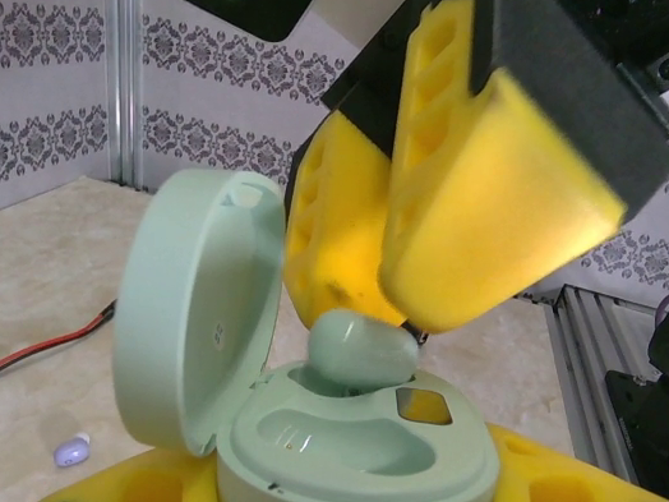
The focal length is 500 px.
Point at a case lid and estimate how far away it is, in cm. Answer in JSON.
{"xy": [188, 276], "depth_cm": 5.4}
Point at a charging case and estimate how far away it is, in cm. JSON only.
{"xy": [341, 480], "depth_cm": 5.7}
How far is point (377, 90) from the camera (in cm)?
14.3
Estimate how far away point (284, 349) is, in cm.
49.8
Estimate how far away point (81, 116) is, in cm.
72.3
